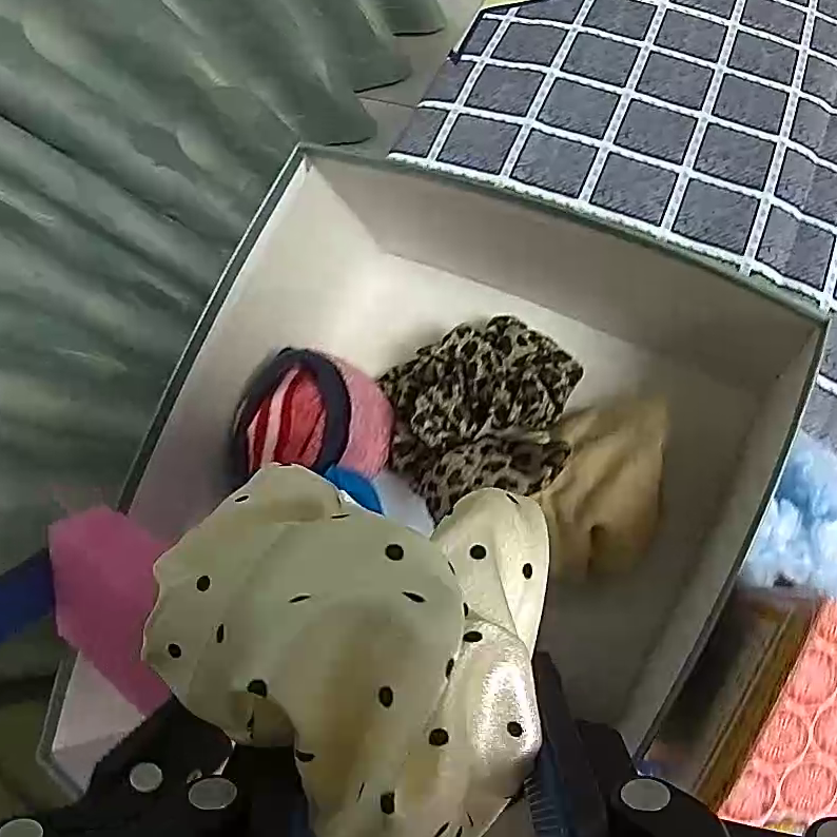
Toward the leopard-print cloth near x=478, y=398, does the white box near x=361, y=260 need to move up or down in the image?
down
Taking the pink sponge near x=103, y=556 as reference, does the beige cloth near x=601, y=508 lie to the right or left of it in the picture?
right
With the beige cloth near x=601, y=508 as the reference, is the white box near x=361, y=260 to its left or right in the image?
left
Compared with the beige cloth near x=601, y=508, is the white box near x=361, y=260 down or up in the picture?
up
